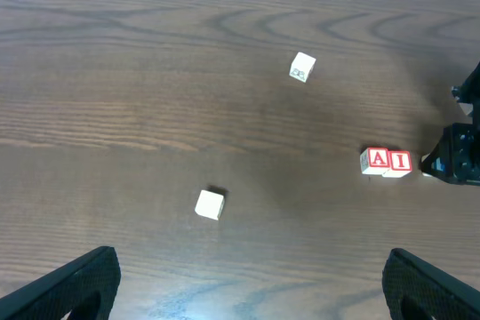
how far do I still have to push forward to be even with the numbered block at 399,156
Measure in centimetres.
That'd be 30 centimetres.

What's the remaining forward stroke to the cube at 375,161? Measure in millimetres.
The cube at 375,161 is 292 millimetres ahead.

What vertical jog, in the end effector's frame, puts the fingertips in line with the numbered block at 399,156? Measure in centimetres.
It's 10 centimetres down.

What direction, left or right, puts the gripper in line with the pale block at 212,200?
Should be left.

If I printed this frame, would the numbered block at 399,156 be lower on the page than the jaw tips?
No.

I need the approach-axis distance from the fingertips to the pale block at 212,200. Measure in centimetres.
25 centimetres ahead.

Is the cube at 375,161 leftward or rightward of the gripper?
I'd say right.

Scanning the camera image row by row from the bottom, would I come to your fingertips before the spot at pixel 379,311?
No.

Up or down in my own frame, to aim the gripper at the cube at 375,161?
To aim directly at the cube at 375,161, the end effector must shift, in its own frame, down.

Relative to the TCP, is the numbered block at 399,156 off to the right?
Yes

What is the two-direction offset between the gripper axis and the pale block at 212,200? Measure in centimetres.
The gripper should go 5 centimetres left and 14 centimetres down.

